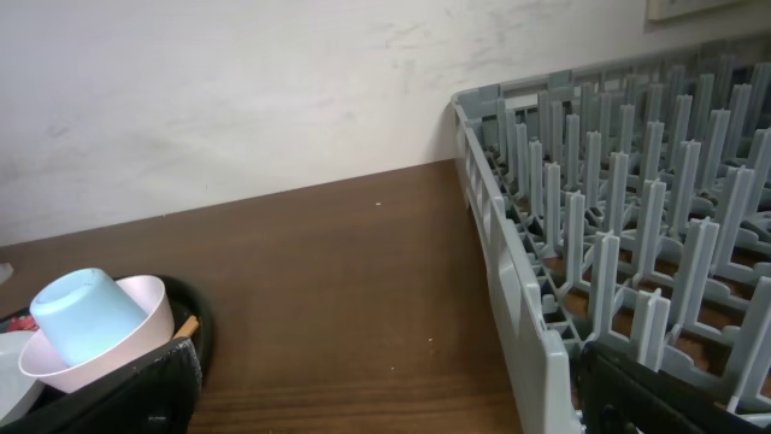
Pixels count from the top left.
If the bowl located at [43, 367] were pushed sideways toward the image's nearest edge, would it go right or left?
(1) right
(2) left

2

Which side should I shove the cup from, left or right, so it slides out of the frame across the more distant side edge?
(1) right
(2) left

2

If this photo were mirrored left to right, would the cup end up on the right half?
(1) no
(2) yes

2

